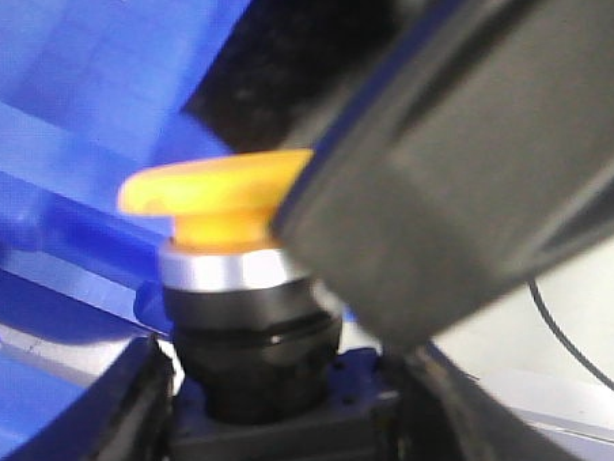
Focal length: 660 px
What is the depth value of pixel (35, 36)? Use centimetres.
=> The camera is 32.4cm from pixel (35, 36).
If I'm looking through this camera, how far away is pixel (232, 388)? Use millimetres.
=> Looks like 92mm.
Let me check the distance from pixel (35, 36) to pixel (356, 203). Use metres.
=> About 0.305m.
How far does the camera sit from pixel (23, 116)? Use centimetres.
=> Somewhere near 15.3cm.
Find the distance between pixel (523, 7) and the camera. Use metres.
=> Maybe 0.063m.
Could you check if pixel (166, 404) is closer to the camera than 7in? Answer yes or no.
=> yes
